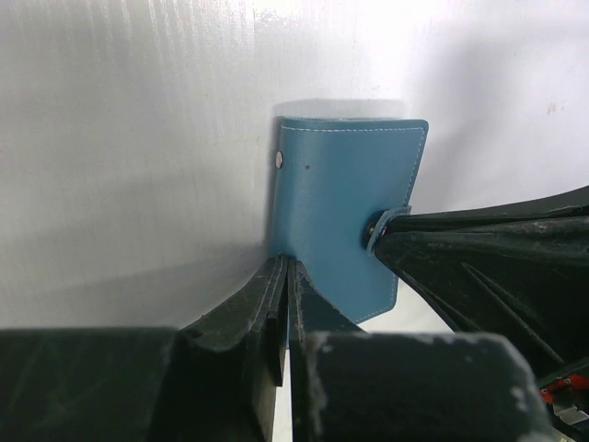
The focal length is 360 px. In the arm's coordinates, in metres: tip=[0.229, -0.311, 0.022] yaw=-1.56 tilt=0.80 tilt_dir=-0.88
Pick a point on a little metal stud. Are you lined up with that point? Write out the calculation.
Little metal stud: at (280, 159)
Spot straight below the gripper: (268, 250)
Offset right in the image ≈ 0.003 m
Offset up in the image ≈ 0.042 m
Image right, in the arm's axes = (cos(yaw), sin(yaw)) = (cos(-1.56), sin(-1.56)) = (0.011, -1.000)
Image up, in the arm's axes = (-sin(yaw), cos(yaw)) = (1.000, 0.011)
Move = offset right × image right + offset up × image up = 0.003 × (0.011, -1.000) + 0.042 × (1.000, 0.011) = (0.042, -0.003) m
Target = tip + move = (0.229, -0.311) + (0.042, -0.003) = (0.271, -0.314) m
Distance to move = √(0.042² + (-0.003)²) = 0.042 m
Lined up (within 0.02 m)? 0.042 ≥ 0.02, so no
